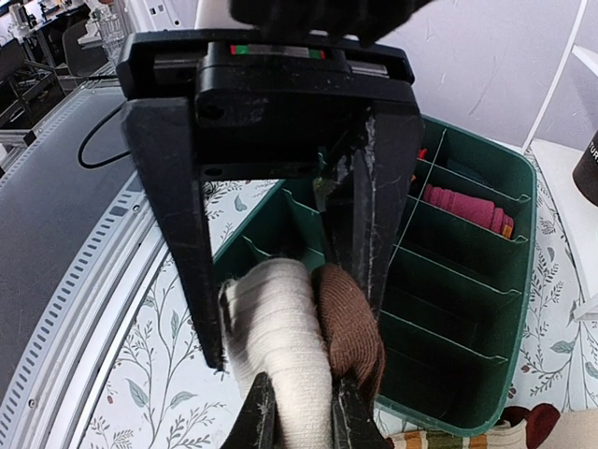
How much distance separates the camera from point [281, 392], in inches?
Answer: Approximately 3.0in
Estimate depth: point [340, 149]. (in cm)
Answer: Approximately 11.8cm
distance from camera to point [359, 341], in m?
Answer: Approximately 0.087m
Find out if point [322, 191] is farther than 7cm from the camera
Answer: Yes
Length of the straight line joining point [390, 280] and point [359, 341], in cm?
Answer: Approximately 22.3cm
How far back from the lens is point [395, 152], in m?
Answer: Approximately 0.095m
